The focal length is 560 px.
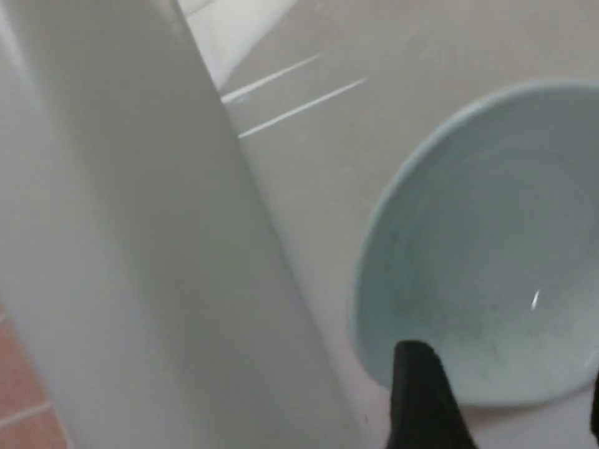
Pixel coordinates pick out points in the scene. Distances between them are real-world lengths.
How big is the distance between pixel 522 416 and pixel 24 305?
0.620 feet

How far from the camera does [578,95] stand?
8.18 inches

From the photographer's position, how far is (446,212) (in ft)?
0.765

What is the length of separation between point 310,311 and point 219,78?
11.2cm

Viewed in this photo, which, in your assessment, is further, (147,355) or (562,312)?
(562,312)

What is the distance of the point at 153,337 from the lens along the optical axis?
4.63 inches

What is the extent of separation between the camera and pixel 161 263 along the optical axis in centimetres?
12.7

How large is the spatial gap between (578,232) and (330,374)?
0.376 ft

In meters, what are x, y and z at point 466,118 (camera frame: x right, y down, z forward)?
(0.068, -0.043, 0.229)

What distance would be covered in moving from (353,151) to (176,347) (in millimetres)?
145

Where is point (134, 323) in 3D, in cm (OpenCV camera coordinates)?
(-3.4, 2.0, 11.6)

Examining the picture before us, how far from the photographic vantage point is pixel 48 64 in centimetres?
11.9

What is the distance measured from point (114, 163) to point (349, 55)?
149 mm

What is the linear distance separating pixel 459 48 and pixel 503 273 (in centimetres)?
9.6

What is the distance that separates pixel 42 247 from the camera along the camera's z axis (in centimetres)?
11.5

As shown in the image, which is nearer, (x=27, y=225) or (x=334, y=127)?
(x=27, y=225)

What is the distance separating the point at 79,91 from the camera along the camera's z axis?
12.5cm

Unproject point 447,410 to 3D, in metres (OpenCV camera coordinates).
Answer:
(0.023, 0.029, 0.089)

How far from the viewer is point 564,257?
0.735 ft

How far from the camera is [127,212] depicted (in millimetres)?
123

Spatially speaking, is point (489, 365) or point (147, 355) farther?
point (489, 365)
